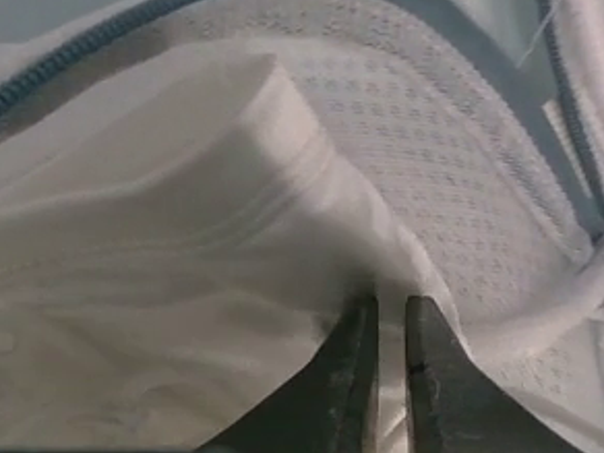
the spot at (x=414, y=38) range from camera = 15.8 cm
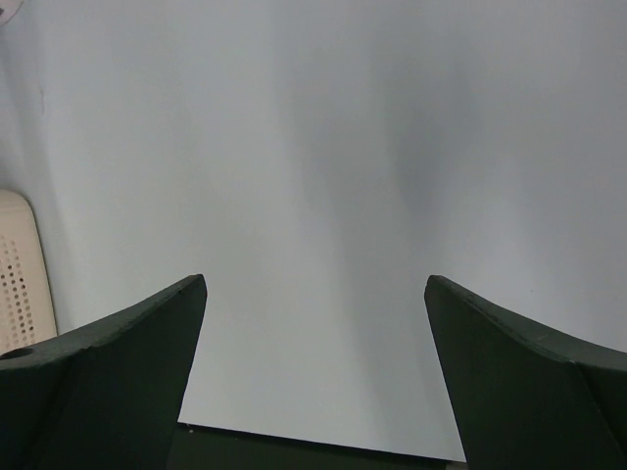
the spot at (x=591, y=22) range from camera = 24.0 cm
